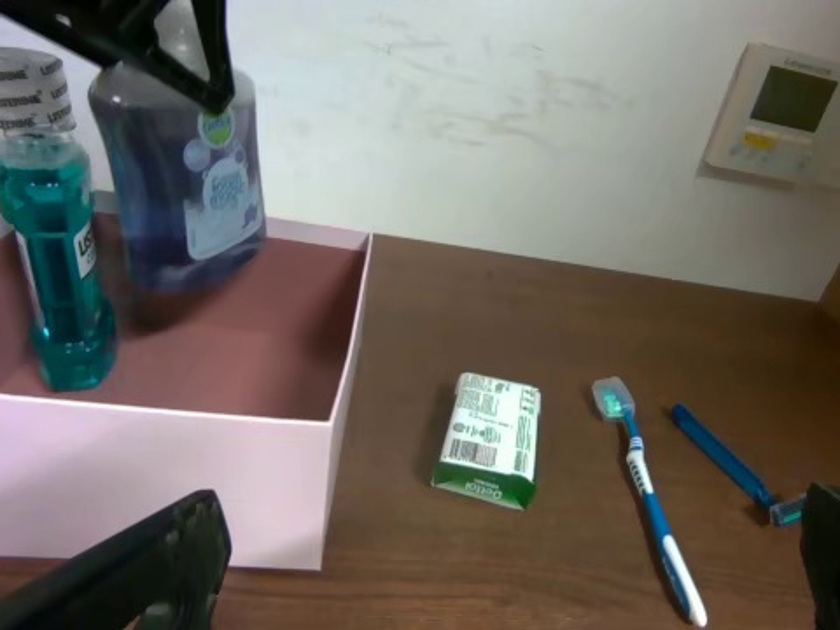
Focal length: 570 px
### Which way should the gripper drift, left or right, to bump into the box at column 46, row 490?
left

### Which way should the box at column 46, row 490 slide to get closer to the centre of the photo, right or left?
right

